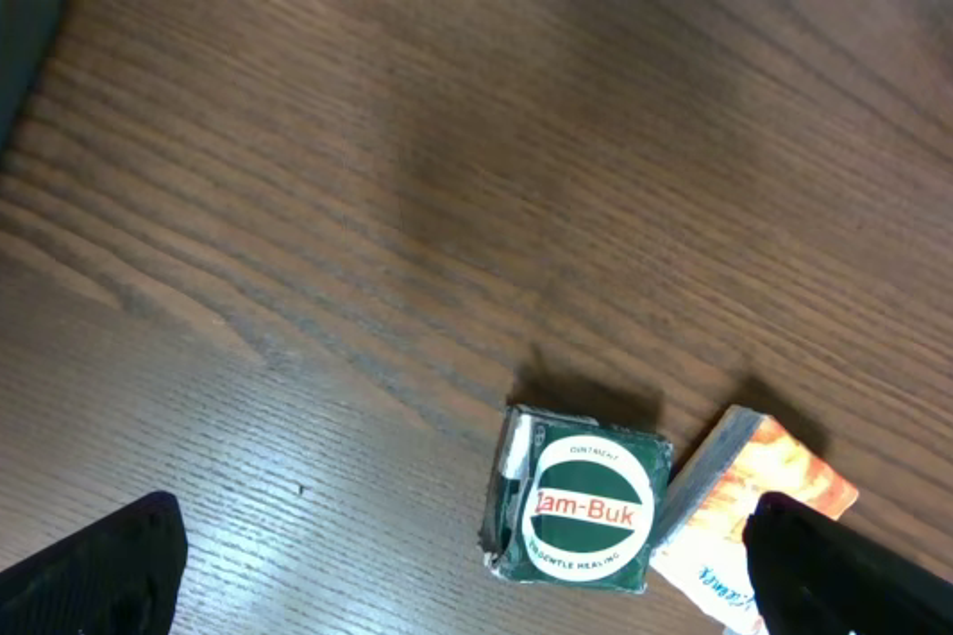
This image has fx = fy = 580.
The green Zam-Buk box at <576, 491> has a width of 62 mm.
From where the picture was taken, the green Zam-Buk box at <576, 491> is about 214 mm away.
